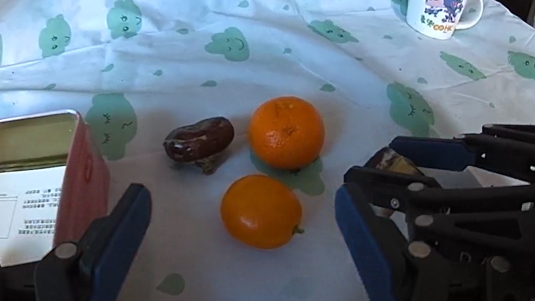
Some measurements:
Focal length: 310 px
Q: Two boxes are each made to snugly fit one item, the dark brown wrinkled fruit located at (x=201, y=142) or the white cartoon mug located at (x=442, y=6). Which box is made for the dark brown wrinkled fruit located at (x=201, y=142), the bigger box or the smaller box?
A: The smaller box
Q: Suppose both were swapped for identical balls at the same spots. Which ball would appear larger, the dark brown wrinkled fruit located at (x=201, y=142) or the white cartoon mug located at (x=442, y=6)?
A: The dark brown wrinkled fruit
Q: For the sentence 'the white cartoon mug located at (x=442, y=6) is ___ than the dark brown wrinkled fruit located at (x=201, y=142)', which word would give a wrong statement, bigger or smaller?
A: Smaller
Q: Which edge of the photo, right or left, is the pink tin located at (x=83, y=167) nearer to?
A: Left
Q: Suppose the wrist-camera picture is spun 180 degrees. Of the dark brown wrinkled fruit located at (x=201, y=142) or the white cartoon mug located at (x=442, y=6), which ends up closer to the image's bottom?
A: The white cartoon mug
Q: Would nudging the camera rightward bring the pink tin located at (x=83, y=167) closer to the middle of the view?
A: No
